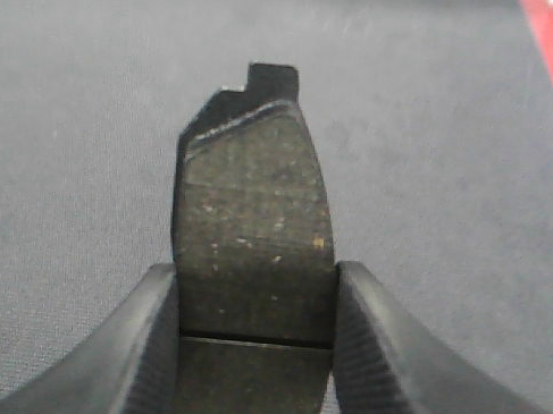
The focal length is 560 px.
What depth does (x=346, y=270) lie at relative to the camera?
114mm

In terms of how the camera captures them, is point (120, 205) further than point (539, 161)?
No

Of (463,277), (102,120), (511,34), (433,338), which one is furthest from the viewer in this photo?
(511,34)

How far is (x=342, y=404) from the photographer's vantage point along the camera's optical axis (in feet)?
0.379

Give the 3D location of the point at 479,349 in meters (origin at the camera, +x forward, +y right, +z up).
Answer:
(0.339, 0.117, -0.082)

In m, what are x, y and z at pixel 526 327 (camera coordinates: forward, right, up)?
(0.351, 0.149, -0.071)

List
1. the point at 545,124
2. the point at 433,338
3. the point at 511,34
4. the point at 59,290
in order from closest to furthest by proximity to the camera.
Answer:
the point at 433,338, the point at 59,290, the point at 545,124, the point at 511,34

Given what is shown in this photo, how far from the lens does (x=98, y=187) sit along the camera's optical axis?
1.291 ft

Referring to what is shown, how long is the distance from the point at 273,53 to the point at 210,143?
40.7 cm

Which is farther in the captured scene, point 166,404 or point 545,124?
point 545,124

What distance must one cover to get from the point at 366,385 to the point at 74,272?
0.949 feet

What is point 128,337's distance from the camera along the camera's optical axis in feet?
0.286

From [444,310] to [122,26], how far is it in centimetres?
38.2

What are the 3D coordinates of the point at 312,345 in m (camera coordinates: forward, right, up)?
(0.124, 0.008, -0.030)

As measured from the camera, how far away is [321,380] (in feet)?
0.417

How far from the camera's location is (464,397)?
74mm

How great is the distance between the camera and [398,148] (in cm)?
44.0

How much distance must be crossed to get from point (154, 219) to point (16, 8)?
303mm

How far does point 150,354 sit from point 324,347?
0.045 metres

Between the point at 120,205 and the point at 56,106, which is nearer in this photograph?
the point at 120,205

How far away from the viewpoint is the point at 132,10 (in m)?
0.540

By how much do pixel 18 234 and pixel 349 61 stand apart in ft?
1.035

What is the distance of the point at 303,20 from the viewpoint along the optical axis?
0.549m
